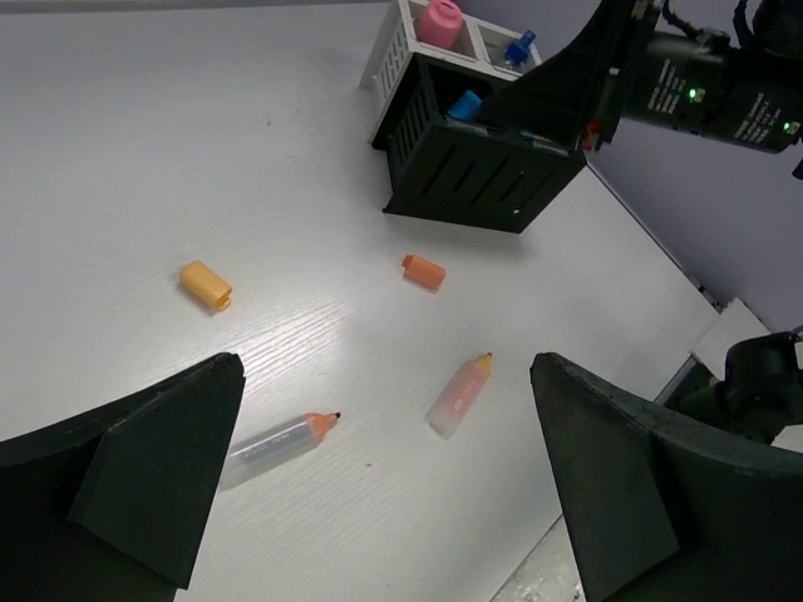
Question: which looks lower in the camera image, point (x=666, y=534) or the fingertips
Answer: point (x=666, y=534)

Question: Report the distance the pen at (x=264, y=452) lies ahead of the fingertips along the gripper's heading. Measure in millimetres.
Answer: 64 mm

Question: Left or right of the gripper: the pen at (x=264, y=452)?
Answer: left

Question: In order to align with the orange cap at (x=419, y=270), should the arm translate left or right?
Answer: right

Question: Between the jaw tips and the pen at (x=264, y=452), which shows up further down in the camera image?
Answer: the pen at (x=264, y=452)

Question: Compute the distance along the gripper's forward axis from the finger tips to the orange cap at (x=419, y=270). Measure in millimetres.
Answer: 265 mm

